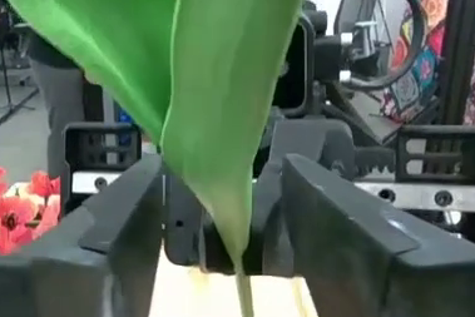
- Does the leaf seen at 94,1 lie closer than 30 mm to the tips of the claw?
- No.
